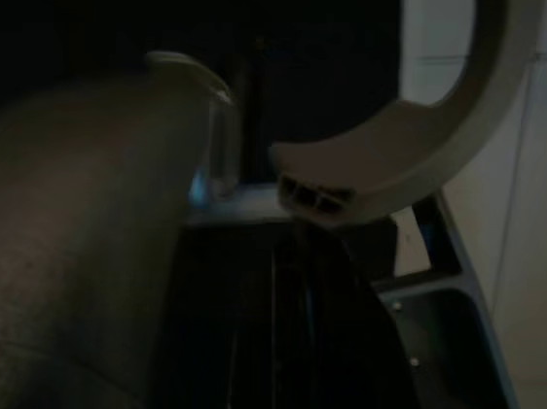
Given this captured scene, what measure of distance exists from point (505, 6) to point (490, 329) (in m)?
0.08

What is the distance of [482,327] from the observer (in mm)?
107

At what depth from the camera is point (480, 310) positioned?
0.357 feet

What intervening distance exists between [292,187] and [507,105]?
46 mm

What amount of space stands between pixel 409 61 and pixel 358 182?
56.2cm

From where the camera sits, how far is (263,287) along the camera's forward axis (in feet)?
0.26

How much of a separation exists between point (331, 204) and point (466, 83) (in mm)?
36

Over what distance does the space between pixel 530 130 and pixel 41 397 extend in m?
0.70

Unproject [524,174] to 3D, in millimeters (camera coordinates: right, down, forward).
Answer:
(399, -48, 625)

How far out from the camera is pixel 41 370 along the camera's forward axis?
9.8 centimetres

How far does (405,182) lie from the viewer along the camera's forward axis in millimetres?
82

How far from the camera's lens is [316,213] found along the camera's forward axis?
88 mm

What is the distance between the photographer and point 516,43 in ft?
0.23

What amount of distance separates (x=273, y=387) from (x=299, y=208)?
0.04 m

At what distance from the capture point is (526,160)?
2.033 ft

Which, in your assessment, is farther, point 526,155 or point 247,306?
point 526,155

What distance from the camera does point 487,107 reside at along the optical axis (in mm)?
75

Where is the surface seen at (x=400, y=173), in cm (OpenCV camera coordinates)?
(2.7, -0.7, 8.3)

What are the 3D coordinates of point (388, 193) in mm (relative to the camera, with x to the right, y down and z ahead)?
(24, -2, 82)
